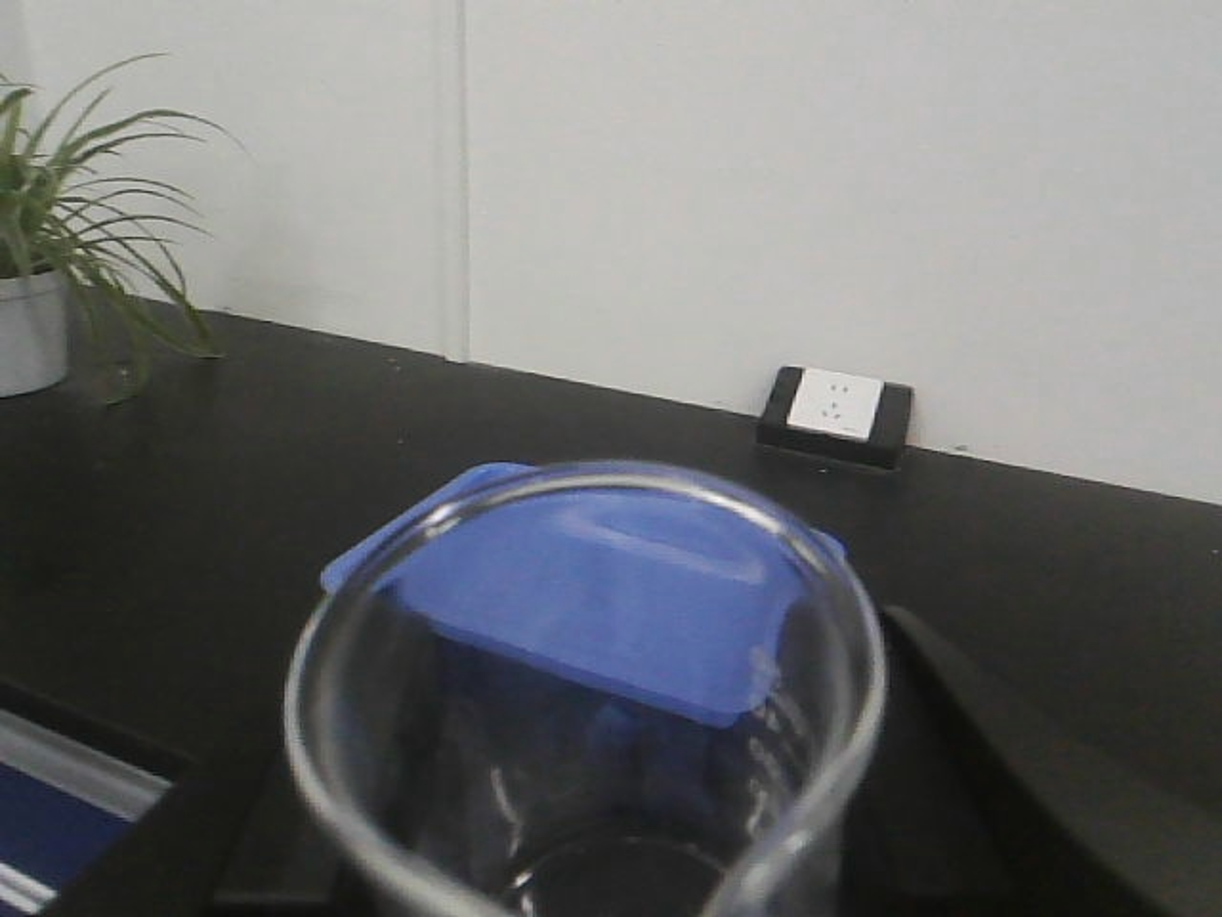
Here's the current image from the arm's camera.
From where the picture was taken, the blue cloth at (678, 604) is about 12 centimetres away.
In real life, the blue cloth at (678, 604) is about 4 centimetres long.
